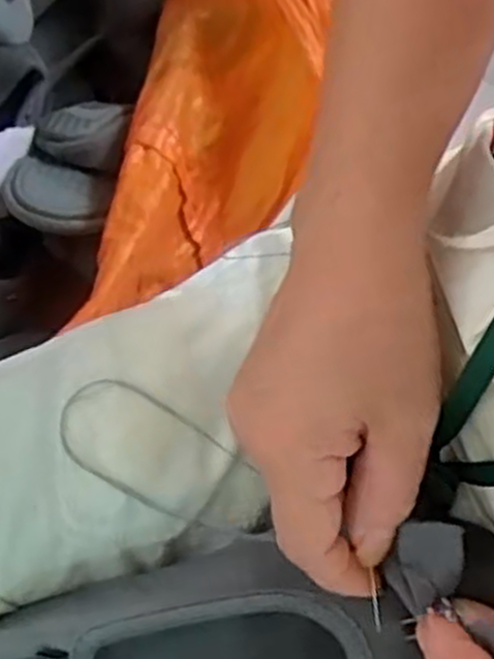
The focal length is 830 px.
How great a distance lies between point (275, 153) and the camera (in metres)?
0.852

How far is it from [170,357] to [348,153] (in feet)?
0.411

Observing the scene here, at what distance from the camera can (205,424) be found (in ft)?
1.199

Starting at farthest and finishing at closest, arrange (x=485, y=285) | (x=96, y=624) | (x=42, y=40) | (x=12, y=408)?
1. (x=42, y=40)
2. (x=12, y=408)
3. (x=96, y=624)
4. (x=485, y=285)

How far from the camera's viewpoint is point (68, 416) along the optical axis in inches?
14.13

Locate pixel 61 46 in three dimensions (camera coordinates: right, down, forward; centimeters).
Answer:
(-20.0, -30.3, 88.4)

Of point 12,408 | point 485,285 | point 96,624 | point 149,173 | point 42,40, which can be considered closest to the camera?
point 485,285

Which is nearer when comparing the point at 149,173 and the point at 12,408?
the point at 12,408

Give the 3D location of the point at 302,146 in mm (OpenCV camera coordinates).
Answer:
(53, -181, 840)

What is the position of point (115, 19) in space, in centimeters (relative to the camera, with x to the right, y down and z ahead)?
(-14.6, -34.0, 91.1)

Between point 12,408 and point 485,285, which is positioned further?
point 12,408

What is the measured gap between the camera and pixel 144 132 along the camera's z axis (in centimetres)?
72.5

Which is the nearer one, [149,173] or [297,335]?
[297,335]

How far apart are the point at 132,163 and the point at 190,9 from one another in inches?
8.62

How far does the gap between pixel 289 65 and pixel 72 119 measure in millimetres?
236

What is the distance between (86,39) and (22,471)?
2.221 feet

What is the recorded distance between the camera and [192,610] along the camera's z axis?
0.324 metres

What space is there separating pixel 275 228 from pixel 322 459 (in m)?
0.209

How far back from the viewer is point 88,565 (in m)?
0.357

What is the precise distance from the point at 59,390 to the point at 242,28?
0.572 meters

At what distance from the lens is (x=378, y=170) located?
305mm

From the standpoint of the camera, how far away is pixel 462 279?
0.293 meters

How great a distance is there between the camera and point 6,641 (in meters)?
0.334
